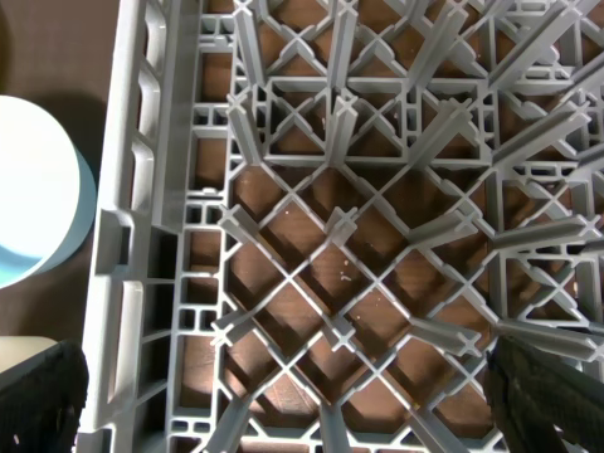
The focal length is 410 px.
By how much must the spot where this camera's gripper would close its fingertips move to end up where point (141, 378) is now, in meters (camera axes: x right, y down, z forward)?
(-0.082, 0.049, 0.124)

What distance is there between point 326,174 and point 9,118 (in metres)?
0.21

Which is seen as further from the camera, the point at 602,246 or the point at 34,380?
the point at 602,246

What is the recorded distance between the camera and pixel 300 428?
0.849 feet

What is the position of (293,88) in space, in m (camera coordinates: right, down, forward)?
(-0.006, -0.095, 0.280)

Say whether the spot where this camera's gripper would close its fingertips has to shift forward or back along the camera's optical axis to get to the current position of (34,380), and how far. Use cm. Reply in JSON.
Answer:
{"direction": "back", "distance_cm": 2.0}

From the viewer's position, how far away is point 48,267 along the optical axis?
24.1 centimetres

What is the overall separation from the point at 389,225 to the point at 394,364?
0.291 feet

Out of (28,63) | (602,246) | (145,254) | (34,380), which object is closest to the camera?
(34,380)

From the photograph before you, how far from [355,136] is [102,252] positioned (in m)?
0.17

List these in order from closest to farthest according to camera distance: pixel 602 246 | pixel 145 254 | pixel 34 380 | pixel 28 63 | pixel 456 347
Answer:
pixel 34 380 → pixel 456 347 → pixel 145 254 → pixel 602 246 → pixel 28 63

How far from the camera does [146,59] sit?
0.695 feet

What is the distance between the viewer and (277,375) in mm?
251

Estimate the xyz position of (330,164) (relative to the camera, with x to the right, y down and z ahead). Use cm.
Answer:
(1.8, -4.0, 26.5)

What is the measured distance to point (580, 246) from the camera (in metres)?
0.26

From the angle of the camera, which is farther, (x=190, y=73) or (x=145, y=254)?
(x=190, y=73)

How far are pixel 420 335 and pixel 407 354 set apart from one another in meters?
0.04

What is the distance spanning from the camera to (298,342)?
0.874ft

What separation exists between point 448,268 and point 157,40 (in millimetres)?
219

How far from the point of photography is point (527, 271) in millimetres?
258

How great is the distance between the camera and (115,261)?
187 millimetres

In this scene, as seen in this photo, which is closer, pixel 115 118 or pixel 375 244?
pixel 115 118

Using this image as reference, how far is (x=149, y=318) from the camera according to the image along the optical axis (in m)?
0.23

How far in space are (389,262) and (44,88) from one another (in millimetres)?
277

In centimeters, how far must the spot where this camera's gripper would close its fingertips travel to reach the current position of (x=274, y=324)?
17.6

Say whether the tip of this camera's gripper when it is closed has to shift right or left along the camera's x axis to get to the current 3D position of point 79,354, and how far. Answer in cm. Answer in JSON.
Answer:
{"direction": "left", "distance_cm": 4.6}

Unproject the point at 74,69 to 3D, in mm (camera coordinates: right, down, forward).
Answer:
(-168, -116, 291)
